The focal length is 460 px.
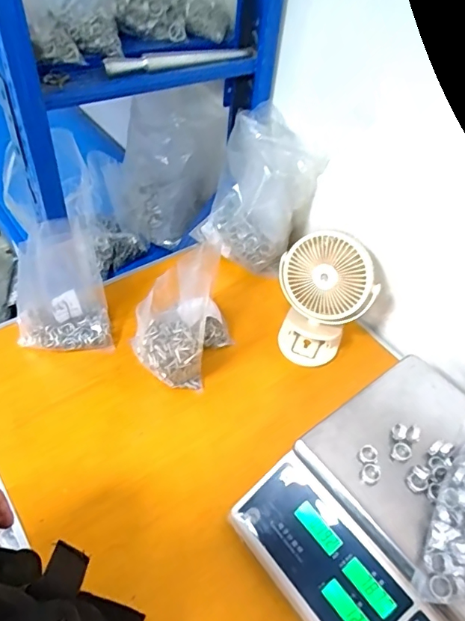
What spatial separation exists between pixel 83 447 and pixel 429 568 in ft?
1.409

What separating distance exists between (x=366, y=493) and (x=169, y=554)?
0.241m

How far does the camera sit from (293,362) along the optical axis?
2.449ft

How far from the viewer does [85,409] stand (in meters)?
0.652

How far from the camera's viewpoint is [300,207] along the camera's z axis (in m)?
0.806

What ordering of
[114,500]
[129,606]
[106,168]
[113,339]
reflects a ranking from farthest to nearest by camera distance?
1. [106,168]
2. [113,339]
3. [114,500]
4. [129,606]

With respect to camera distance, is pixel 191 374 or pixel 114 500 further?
pixel 191 374

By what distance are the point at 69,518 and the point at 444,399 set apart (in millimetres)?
486

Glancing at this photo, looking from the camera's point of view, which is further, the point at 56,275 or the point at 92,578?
the point at 56,275

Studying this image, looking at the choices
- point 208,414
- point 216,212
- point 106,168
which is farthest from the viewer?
point 106,168

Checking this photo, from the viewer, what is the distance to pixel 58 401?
0.659 meters

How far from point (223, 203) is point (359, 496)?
0.531 meters

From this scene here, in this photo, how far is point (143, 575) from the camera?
0.528 metres

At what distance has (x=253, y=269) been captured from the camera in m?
0.853

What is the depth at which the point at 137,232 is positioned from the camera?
1.043 meters

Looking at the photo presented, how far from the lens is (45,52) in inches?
23.28

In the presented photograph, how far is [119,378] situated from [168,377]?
7.9cm

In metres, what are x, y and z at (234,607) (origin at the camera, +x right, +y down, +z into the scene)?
(0.002, 0.327, 0.510)

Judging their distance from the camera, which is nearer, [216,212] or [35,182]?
[35,182]

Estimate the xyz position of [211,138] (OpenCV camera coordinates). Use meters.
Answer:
(-0.040, -0.325, 0.874)

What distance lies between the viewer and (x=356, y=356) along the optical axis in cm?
75.2

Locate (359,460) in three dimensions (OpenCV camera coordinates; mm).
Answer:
(143, 169, 522)

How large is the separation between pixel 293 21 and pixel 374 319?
0.487 m
